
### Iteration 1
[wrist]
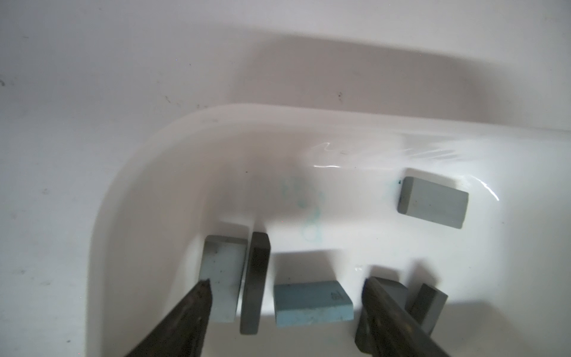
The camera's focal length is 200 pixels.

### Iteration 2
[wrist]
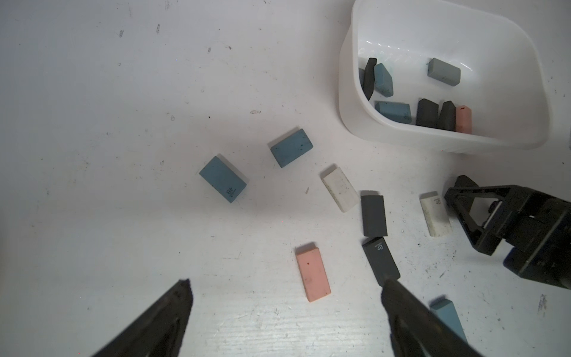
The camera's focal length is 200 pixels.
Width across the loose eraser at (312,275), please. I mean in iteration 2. About 2.5 cm.
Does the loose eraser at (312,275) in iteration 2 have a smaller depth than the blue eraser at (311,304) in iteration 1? No.
